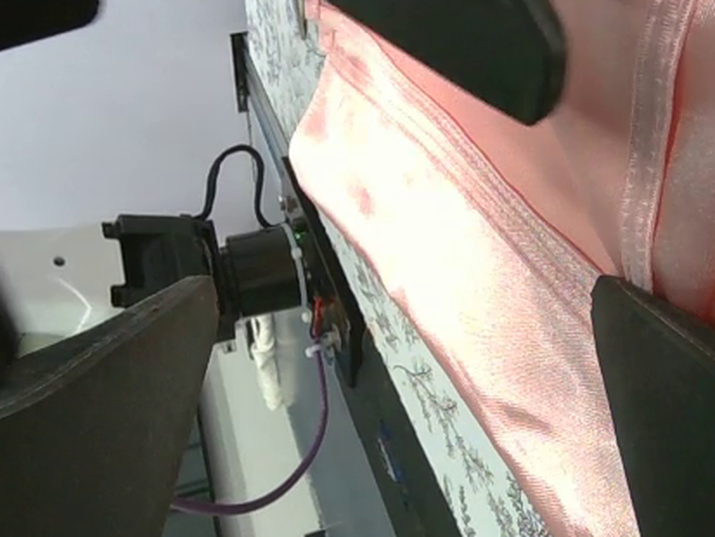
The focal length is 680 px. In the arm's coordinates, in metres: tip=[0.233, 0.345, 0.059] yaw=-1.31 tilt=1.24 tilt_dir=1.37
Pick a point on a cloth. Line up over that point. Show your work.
Cloth: at (698, 165)
Spot straight below the gripper: (567, 260)
Gap right in the image ≈ 0.040 m
Gap up in the image ≈ 0.040 m
Image right, in the arm's axes = (cos(yaw), sin(yaw)) = (cos(-1.31), sin(-1.31)) = (0.258, -0.966)
Image up, in the arm's axes = (-sin(yaw), cos(yaw)) = (0.966, 0.258)
Move = gap right · image right + gap up · image up = 0.040 · (0.258, -0.966) + 0.040 · (0.966, 0.258) = (0.049, -0.028) m
Goal = tip + move = (0.233, 0.345) + (0.049, -0.028) = (0.282, 0.317) m
Distance to move = √(0.049² + (-0.028)²) = 0.056 m
Lined up to begin with (within 0.02 m)? 0.056 ≥ 0.02, so no
